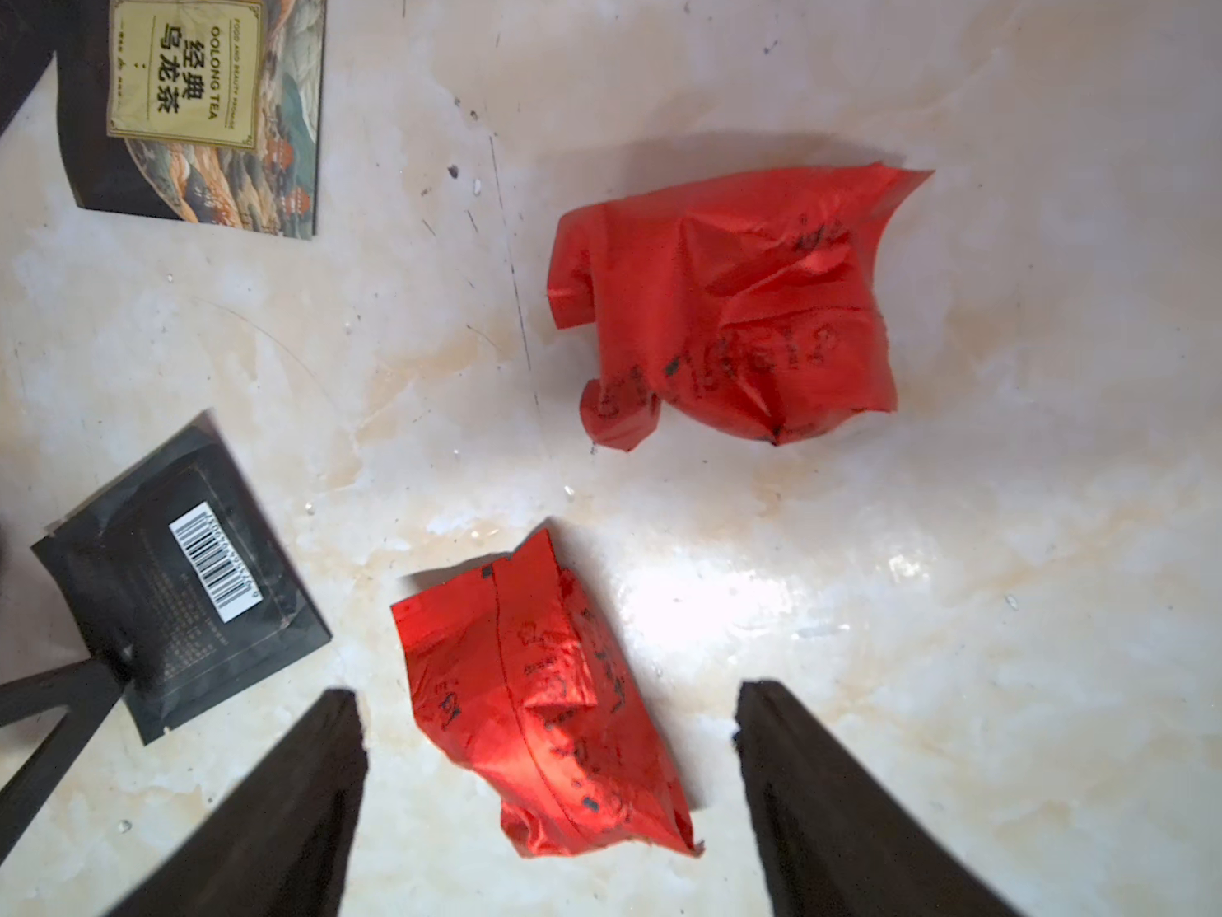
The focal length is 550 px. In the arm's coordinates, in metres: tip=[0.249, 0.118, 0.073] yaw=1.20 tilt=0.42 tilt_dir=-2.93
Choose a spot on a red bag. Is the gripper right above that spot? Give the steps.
Red bag: pixel (521, 685)
Spot straight below the gripper: (602, 577)
Gap right in the picture ≈ -0.017 m
Gap up in the picture ≈ -0.020 m
Picture right, in the arm's axes = (cos(yaw), sin(yaw)) = (cos(1.20), sin(1.20)) = (0.362, 0.932)
Picture up, in the arm's axes = (-sin(yaw), cos(yaw)) = (-0.932, 0.362)
Move = gap right · picture right + gap up · picture up = -0.017 · (0.362, 0.932) + (-0.020) · (-0.932, 0.362) = (0.012, -0.023) m
New position = tip + move = (0.249, 0.118) + (0.012, -0.023) = (0.261, 0.095) m
Length of the move = √(0.012² + (-0.023)²) = 0.026 m
Lined up (within 0.02 m)? 0.026 ≥ 0.02, so no
